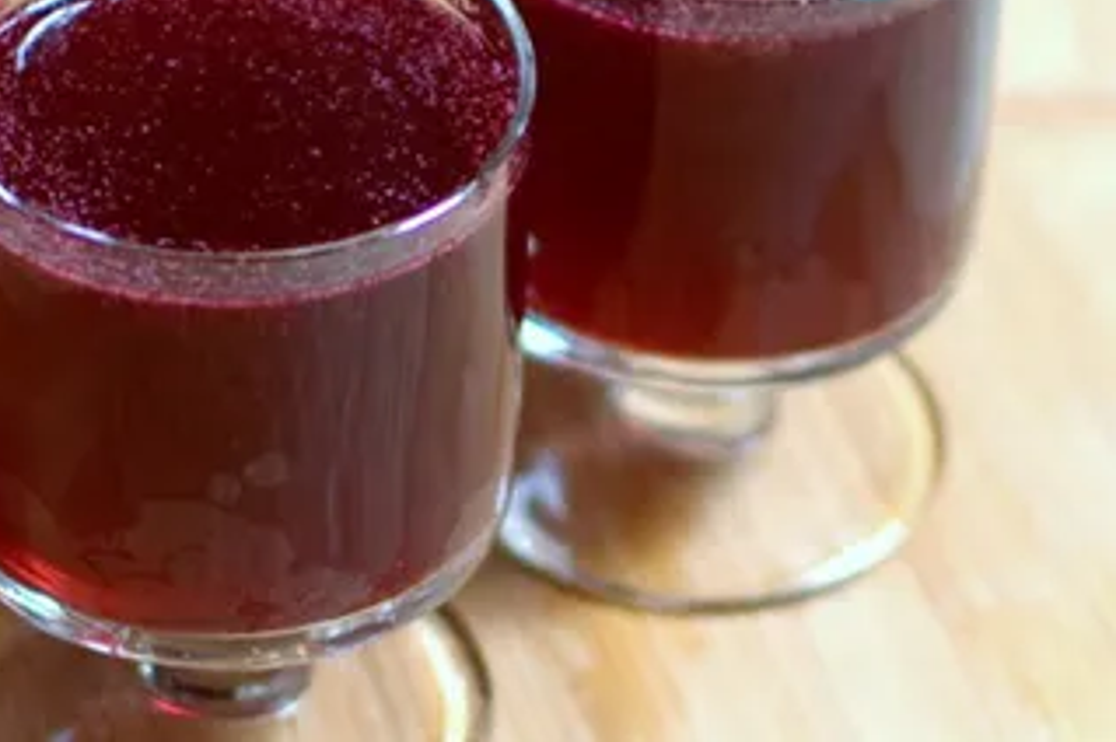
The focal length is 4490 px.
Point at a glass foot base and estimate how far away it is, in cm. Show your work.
Location: (718, 484)
Edges: (509, 505), (939, 467)
Size in the image = √((939 − 509)² + (505 − 467)²) = 432 px
True size ≈ 6.1 cm
Depth = focal length × true size / size in the image = 4490 × 6.1 / 432 = 63.4 cm
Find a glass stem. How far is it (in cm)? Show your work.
Location: (225, 691)
Edges: (141, 680), (302, 691)
Size in the image = √((302 − 141)² + (691 − 680)²) = 161 px
True size ≈ 2.2 cm
Depth = focal length × true size / size in the image = 4490 × 2.2 / 161 = 61.4 cm
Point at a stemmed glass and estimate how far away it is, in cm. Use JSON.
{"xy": [732, 204], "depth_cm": 57.6}
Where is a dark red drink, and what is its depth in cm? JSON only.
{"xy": [197, 330], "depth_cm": 52.2}
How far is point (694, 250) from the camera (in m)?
0.581
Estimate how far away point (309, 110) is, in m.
0.543
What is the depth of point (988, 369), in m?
0.646
